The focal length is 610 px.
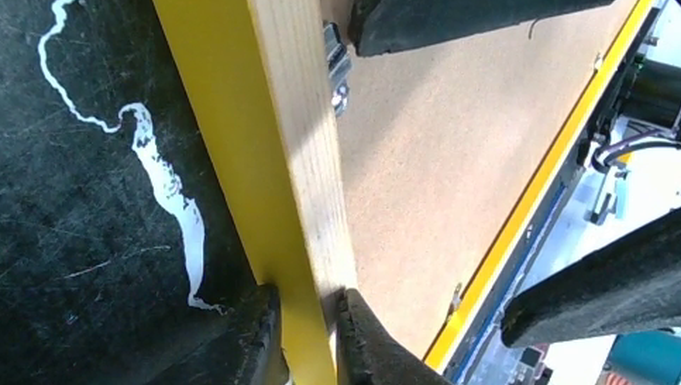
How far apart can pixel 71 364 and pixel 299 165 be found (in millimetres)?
52

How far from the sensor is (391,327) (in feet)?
0.77

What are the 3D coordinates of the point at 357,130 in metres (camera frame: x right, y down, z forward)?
(0.004, -0.015, 0.154)

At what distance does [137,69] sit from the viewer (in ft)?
0.30

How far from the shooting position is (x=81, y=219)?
93 millimetres

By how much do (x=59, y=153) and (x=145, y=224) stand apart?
0.081 feet

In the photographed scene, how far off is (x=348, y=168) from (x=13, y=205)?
0.294 ft

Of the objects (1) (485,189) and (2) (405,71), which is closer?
(2) (405,71)

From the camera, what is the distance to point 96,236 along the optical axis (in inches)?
3.82

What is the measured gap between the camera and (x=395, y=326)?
0.787 feet

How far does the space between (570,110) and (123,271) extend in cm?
34.0

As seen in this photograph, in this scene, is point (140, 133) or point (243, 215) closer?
point (140, 133)

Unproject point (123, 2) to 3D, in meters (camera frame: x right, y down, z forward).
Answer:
(-0.031, -0.027, 0.086)

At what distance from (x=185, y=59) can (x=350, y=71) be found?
49 millimetres

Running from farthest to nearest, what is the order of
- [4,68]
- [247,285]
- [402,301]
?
1. [402,301]
2. [247,285]
3. [4,68]

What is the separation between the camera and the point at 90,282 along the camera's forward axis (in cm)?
9.9

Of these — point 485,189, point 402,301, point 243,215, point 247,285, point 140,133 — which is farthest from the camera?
point 485,189

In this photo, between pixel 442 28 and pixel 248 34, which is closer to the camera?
pixel 248 34

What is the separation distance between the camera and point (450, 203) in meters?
0.24

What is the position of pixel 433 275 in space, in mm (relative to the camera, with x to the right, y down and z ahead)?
(39, 35, 256)

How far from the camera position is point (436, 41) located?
0.427 ft

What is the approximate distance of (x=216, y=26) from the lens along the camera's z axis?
0.09 metres

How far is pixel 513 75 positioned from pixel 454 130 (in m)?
0.05
